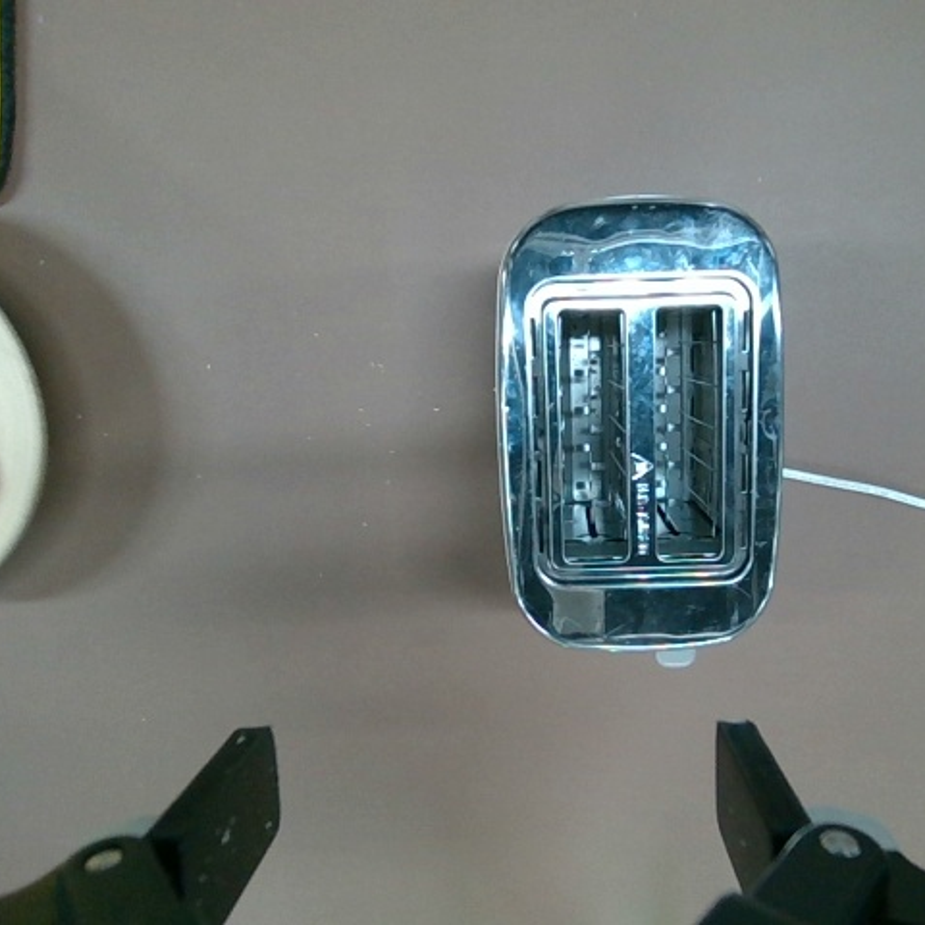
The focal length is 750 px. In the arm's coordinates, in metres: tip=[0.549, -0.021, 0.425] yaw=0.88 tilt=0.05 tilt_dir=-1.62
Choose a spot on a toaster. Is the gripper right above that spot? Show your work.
Toaster: pixel (638, 453)
Going straight down, the gripper lands at: (538, 510)
Error right in the picture: about 0.055 m
Error up in the picture: about 0.030 m
Picture right, in the arm's axes = (cos(yaw), sin(yaw)) = (cos(0.88), sin(0.88)) = (0.637, 0.771)
Picture up, in the arm's axes = (-sin(yaw), cos(yaw)) = (-0.771, 0.637)
Move = error right * picture right + error up * picture up = 0.055 * (0.637, 0.771) + 0.030 * (-0.771, 0.637) = (0.012, 0.062) m
Goal = tip + move = (0.549, -0.021) + (0.012, 0.062) = (0.561, 0.041) m
Distance to move = sqrt(0.012^2 + 0.062^2) = 0.063 m
Lined up (within 0.02 m)? 0.063 >= 0.02, so no
